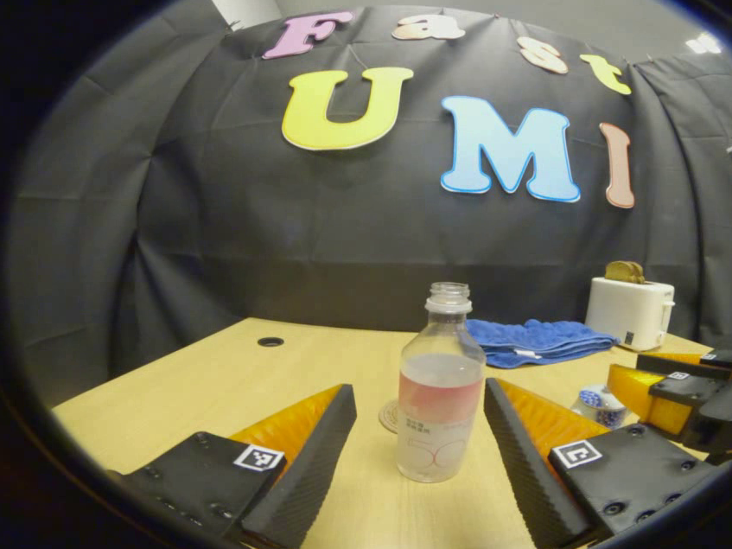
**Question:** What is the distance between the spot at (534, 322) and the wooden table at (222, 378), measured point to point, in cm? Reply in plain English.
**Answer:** Between the spot at (534, 322) and the wooden table at (222, 378), the distance is 66.1 cm.

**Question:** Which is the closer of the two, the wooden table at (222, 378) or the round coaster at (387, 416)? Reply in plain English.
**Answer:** Measured from the camera, the closer of the wooden table at (222, 378) and the round coaster at (387, 416) is the round coaster.

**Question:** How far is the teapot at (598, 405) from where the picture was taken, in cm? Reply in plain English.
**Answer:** From the viewpoint of this photo, the teapot at (598, 405) is 15.6 cm away.

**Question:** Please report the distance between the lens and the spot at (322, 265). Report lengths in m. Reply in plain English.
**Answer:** Along the camera's viewing axis, the spot at (322, 265) is 0.638 m out.

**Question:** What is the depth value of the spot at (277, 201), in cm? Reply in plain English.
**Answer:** The spot at (277, 201) is at a depth of 63.2 cm.

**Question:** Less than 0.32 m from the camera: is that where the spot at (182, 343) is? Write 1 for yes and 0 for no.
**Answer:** 0

